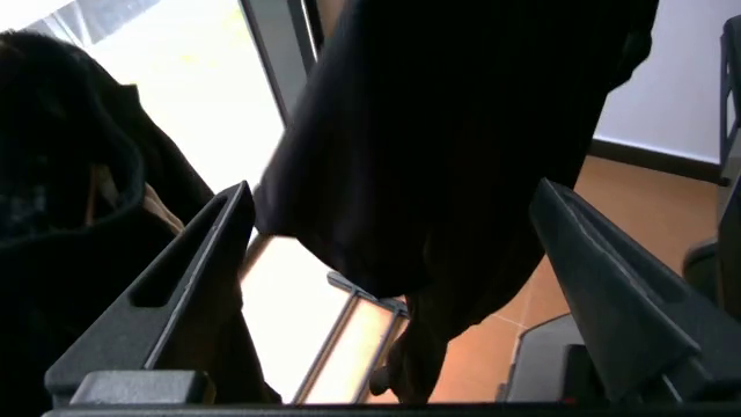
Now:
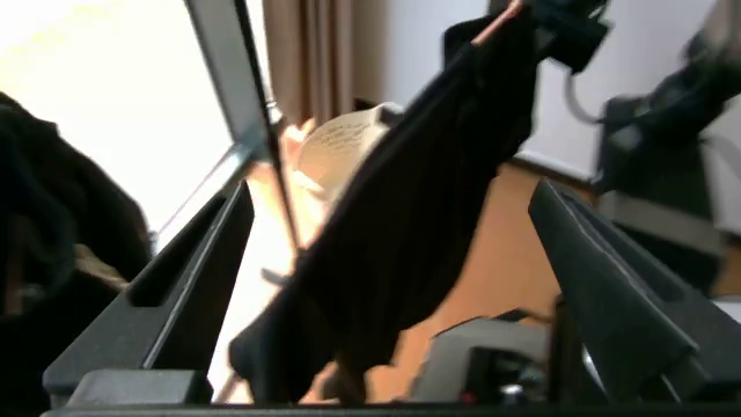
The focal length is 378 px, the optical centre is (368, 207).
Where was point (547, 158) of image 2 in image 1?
[629, 140]
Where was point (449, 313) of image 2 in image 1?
[535, 310]
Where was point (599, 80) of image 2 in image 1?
[690, 39]
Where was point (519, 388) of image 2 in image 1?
hidden
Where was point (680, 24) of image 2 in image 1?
out of view
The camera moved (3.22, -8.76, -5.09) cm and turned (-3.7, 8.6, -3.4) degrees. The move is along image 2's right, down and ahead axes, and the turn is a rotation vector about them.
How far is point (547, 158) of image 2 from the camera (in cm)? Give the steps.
Match in image 1: (629, 140)
Lens distortion: small
Without the rotation = (629, 140) rotated by (3.7, -8.6, 3.4) degrees = (559, 134)
Parallax in y = 134 - 158 = -24 px
Pixels from centre = 134 - 207 = -73 px
Depth = (focal length × move down - pixels from centre × move ahead) / parallax = (378 × (-8.76) - (-73) × (-5.09)) / (-24) = (-3311.28 - 371.57) / (-24) = -3682.85 / (-24) = 153.5 cm
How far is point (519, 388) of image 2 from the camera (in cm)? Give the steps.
Match in image 1: hidden, so can't triangulate
Estimated depth ≈ 101.5 cm
